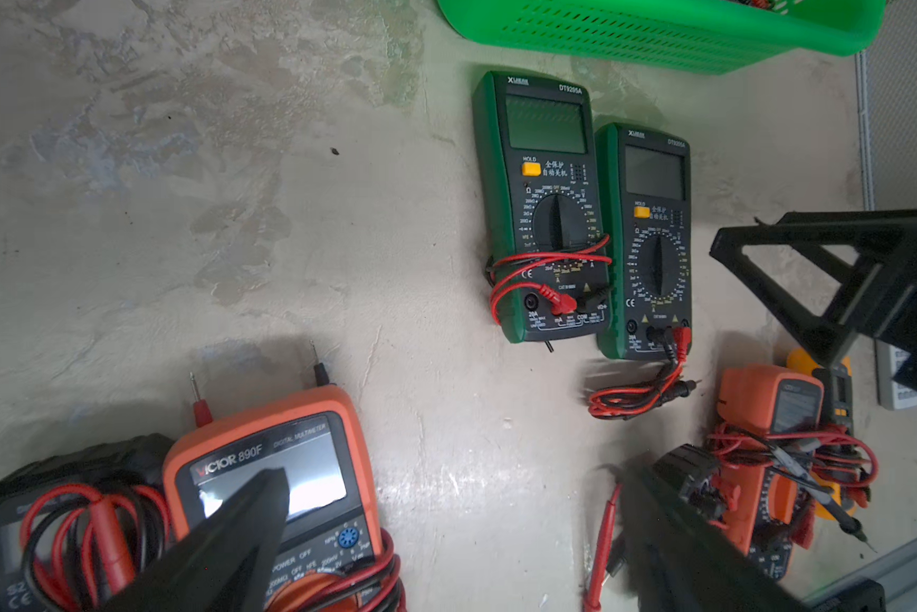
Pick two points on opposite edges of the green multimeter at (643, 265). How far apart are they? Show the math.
Actual size ≈ 16.5 cm
Edge pixels: (643, 126), (644, 360)
Size in pixels = √((644 - 643)² + (360 - 126)²) = 234 px
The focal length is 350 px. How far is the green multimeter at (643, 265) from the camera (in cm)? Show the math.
Distance from the camera = focal length · actual size / size in pixels = 350 · 16.5 / 234 = 24.7 cm
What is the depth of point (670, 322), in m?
0.270
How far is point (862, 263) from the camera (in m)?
0.159
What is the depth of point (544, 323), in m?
0.221
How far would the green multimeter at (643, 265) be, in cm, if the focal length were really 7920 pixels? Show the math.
Distance from the camera = focal length · actual size / size in pixels = 7920 · 16.5 / 234 = 558.5 cm
